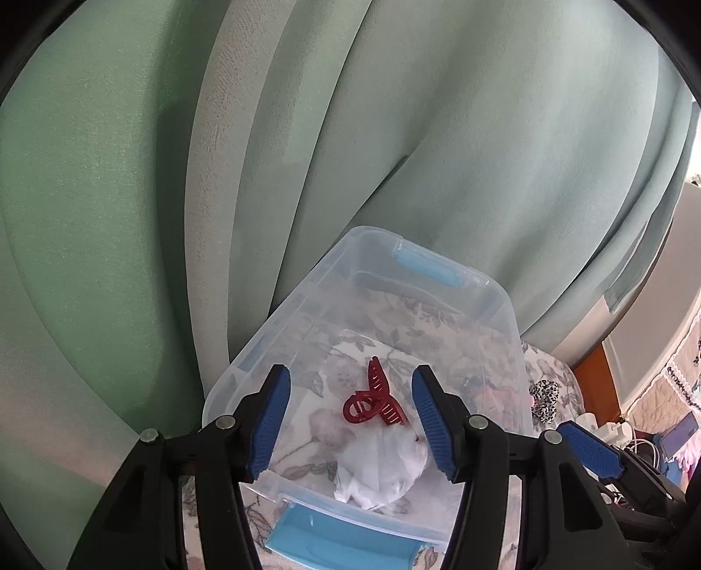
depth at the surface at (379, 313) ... 46 cm
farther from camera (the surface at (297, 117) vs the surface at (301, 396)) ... The surface at (301, 396)
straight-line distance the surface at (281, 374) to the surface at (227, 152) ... 15 cm
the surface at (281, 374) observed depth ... 11 cm
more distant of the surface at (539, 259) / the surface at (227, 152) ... The surface at (539, 259)
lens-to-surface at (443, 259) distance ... 32 cm
